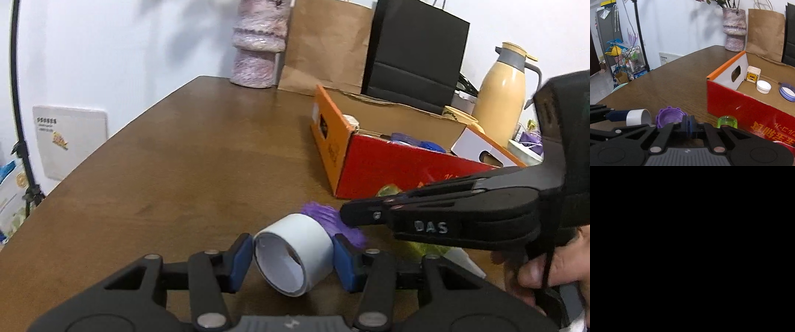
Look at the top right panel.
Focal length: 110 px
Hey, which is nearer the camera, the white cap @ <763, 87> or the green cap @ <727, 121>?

Looks like the green cap.

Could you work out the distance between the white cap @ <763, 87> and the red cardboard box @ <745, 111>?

It's about 14.1 cm.

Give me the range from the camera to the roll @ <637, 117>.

That's 13.1 cm.

